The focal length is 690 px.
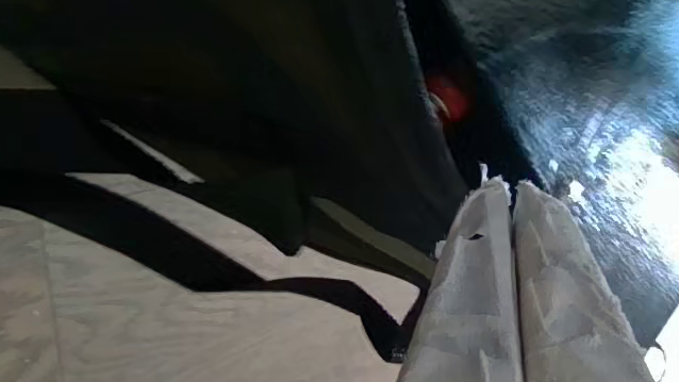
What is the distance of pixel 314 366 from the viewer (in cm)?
60.2

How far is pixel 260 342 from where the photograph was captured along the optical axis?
540mm

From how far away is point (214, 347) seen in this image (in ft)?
1.660

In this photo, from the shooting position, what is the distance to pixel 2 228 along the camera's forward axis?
365mm

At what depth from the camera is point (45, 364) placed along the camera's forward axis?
0.413 meters

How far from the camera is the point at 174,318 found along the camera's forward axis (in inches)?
18.46

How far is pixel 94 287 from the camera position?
41.8 cm

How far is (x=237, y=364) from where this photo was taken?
53.1 cm
